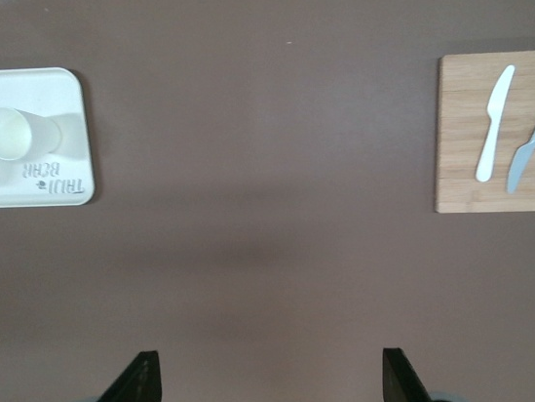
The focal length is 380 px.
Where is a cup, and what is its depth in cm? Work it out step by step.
Position in the image: (16, 134)
Opposite edges: (21, 110), (21, 157)
Size in pixels = 157 - 110 = 47 px
Real size ≈ 6.7 cm
Depth = focal length * real size / size in pixels = 380 * 6.7 / 47 = 54.2 cm
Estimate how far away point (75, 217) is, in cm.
64.6
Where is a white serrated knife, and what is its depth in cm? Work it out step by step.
Position in the image: (499, 95)
Opposite edges: (481, 180), (505, 69)
Size in pixels = sqrt((505 - 481)^2 + (180 - 69)^2) = 114 px
Real size ≈ 16.6 cm
Depth = focal length * real size / size in pixels = 380 * 16.6 / 114 = 55.3 cm
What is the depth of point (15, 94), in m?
0.61
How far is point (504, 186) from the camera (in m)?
0.59
